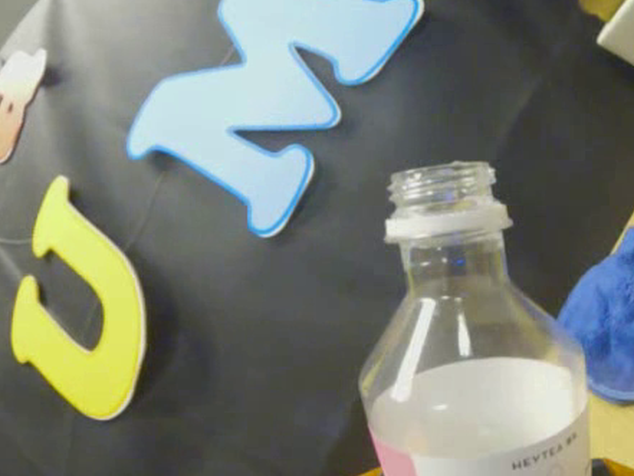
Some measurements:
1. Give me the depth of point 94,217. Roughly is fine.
around 0.70 meters
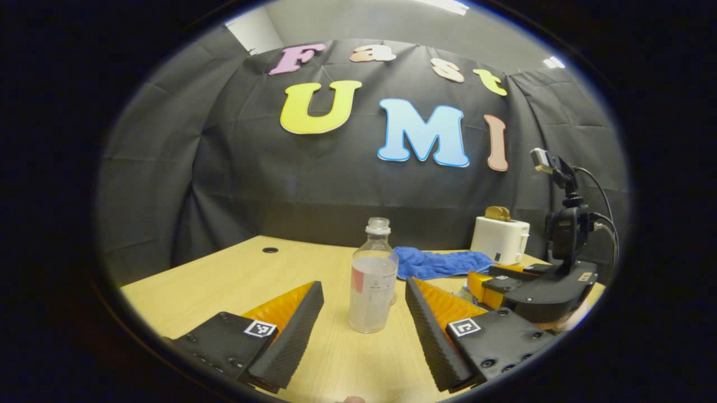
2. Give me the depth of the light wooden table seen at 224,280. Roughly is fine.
around 0.29 meters
